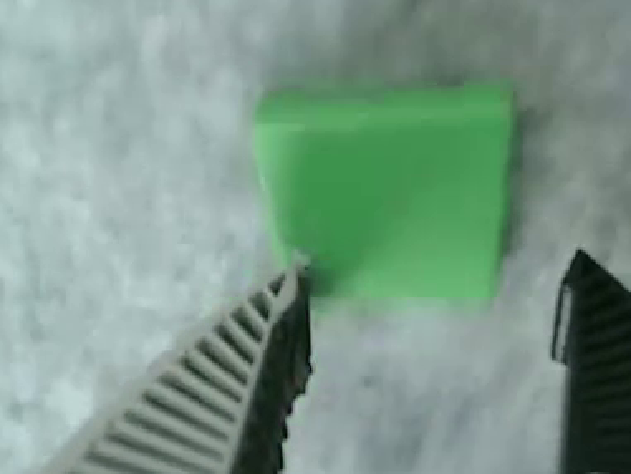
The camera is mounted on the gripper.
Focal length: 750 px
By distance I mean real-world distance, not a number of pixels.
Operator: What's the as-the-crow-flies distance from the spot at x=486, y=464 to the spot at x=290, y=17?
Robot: Close to 10.6 centimetres.
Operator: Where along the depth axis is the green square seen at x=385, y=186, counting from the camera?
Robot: 10.8 centimetres or so.
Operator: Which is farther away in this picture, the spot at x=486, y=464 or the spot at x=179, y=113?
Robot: The spot at x=486, y=464 is deeper.
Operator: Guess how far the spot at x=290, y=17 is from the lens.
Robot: Somewhere near 10.3 centimetres.
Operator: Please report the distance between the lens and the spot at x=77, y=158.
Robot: 11.8 centimetres from the camera.
